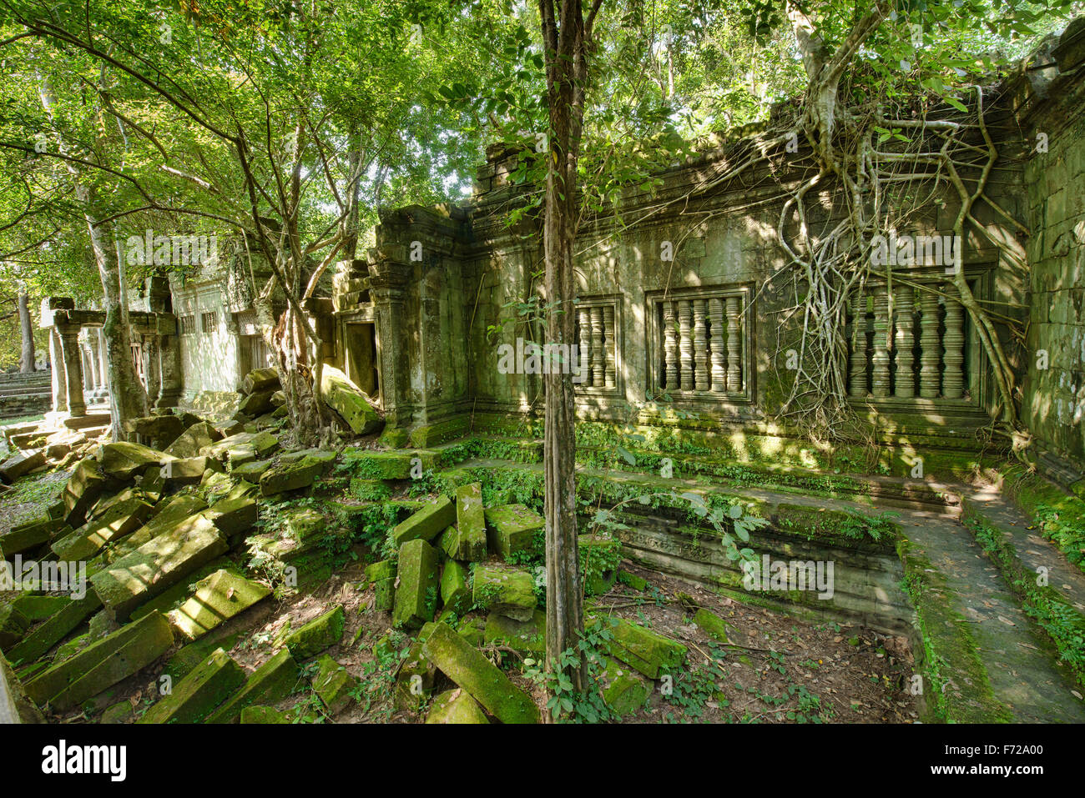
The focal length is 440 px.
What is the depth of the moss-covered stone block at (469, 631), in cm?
347.1
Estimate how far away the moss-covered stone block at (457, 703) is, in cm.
252.7
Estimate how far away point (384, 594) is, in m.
4.12
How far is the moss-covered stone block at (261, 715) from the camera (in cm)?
292.4
